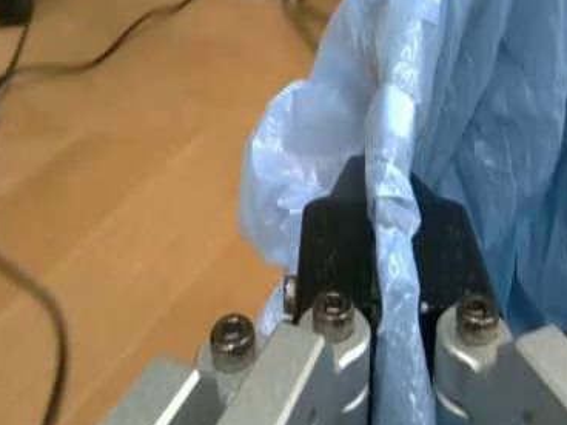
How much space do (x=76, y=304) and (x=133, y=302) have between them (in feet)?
0.209

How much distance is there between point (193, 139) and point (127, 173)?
96 mm

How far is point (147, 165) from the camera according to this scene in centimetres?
70.7

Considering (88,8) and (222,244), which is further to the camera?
(88,8)

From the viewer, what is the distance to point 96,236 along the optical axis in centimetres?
64.0

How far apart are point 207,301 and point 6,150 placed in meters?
0.371

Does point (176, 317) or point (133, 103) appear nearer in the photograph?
point (176, 317)

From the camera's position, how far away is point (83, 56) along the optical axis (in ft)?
2.846

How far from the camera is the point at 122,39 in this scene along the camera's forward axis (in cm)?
89.2

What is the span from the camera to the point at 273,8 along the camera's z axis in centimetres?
93.0

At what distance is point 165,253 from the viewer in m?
0.618

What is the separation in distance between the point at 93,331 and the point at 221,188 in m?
0.203

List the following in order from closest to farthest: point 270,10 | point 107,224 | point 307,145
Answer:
point 307,145 < point 107,224 < point 270,10

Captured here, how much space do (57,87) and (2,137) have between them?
4.16 inches

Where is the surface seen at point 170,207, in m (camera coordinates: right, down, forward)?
(-0.143, -0.005, 0.662)

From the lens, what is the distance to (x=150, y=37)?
0.889 m

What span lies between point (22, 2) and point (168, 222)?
1.645 ft

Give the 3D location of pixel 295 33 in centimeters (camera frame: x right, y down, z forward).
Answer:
(2.3, -23.9, 88.2)

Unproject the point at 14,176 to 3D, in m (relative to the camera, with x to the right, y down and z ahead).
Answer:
(-0.359, -0.037, 0.710)

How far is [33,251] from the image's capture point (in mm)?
633

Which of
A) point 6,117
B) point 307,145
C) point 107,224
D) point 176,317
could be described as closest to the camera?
point 307,145

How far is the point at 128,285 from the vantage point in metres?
0.596
